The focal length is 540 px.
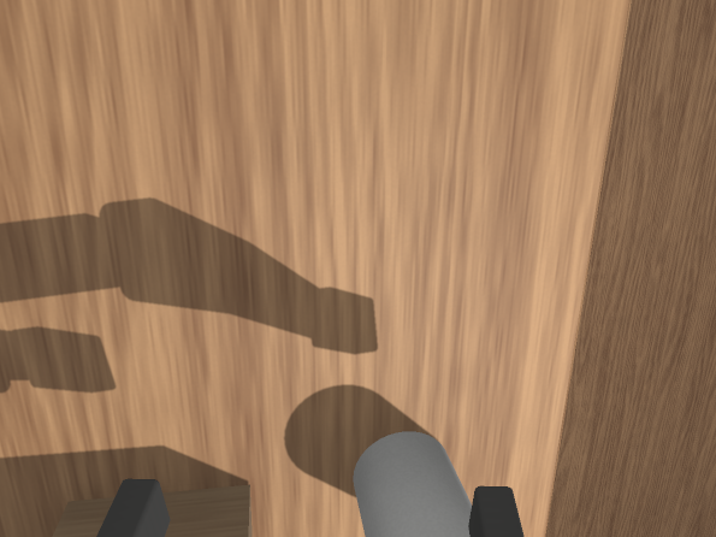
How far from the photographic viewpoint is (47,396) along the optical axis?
0.136 metres

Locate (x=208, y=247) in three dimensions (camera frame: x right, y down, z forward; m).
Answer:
(-0.036, -0.005, 0.130)

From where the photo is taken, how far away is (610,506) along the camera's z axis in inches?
54.26

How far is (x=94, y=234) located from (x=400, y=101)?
7.7 cm

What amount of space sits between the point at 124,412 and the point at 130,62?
8.6 cm

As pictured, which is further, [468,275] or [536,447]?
[536,447]

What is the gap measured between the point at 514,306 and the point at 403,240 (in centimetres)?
3.8

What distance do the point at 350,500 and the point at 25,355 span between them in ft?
0.318

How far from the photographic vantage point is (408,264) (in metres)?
0.140

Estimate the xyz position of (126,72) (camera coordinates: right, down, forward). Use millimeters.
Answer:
(-49, -41, 115)

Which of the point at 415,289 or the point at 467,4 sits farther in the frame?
the point at 415,289

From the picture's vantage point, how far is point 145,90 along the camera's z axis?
11.6cm

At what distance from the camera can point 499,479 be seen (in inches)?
6.67

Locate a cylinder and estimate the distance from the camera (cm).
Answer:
(412, 500), 13.1 cm

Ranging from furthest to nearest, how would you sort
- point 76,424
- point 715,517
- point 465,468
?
point 715,517 → point 465,468 → point 76,424

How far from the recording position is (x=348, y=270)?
13.8 centimetres

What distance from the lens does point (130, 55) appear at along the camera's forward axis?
114 millimetres

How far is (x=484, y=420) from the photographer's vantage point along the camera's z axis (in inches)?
6.32
